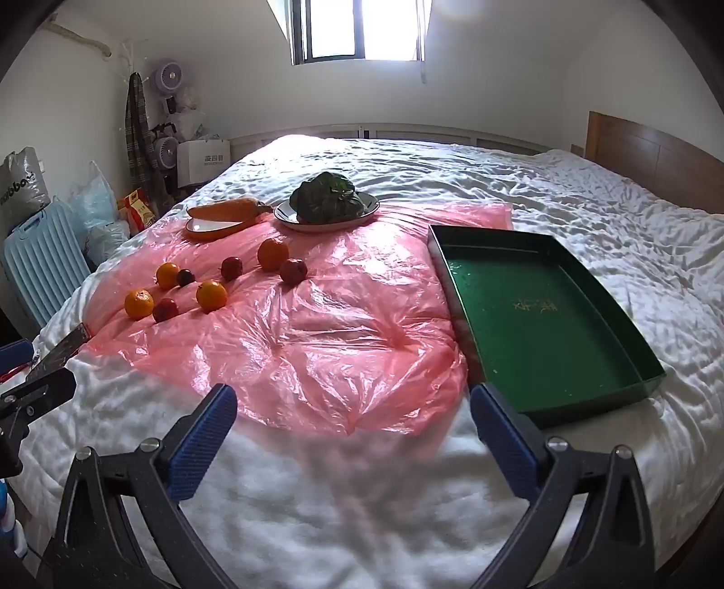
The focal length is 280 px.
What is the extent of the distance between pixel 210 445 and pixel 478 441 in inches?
6.44

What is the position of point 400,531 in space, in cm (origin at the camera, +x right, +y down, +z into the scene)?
(2.7, 13.4, 12.2)

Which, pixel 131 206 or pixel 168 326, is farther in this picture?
pixel 131 206

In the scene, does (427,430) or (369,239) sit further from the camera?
(369,239)

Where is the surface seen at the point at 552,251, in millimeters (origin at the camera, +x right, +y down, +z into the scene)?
(323, -85, 363)

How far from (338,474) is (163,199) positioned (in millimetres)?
2178

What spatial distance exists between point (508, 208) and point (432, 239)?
0.201 m

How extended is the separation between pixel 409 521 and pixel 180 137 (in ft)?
7.874

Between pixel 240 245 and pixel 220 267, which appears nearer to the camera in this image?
pixel 220 267

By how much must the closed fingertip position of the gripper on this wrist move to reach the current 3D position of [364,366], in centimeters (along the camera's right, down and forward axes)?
(0.6, 1.1, 7.7)

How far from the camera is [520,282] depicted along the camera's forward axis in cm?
31.4

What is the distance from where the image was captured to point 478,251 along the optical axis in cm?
38.0

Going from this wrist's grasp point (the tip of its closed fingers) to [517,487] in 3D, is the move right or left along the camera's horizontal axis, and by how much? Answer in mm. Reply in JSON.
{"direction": "right", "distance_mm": 48}

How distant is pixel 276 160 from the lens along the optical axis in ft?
3.285

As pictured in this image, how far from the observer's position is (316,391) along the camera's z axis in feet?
0.616

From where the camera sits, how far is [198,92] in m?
1.508

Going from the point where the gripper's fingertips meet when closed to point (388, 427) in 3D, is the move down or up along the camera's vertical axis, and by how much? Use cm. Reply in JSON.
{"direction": "down", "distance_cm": 3.8}

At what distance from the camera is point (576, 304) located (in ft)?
0.895

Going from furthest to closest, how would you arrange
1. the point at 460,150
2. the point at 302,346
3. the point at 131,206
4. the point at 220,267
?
the point at 131,206, the point at 460,150, the point at 220,267, the point at 302,346

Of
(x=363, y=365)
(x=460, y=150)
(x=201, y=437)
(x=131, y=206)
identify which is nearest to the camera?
(x=201, y=437)

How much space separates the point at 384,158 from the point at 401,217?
1.804 ft

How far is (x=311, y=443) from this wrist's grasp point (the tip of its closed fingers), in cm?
7.0

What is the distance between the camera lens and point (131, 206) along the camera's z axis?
1227mm

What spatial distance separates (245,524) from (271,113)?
2294 millimetres

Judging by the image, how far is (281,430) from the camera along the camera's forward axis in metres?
0.167

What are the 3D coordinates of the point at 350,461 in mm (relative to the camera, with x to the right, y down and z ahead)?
(-3, 100, 157)

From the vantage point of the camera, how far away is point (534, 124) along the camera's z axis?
1.465 meters
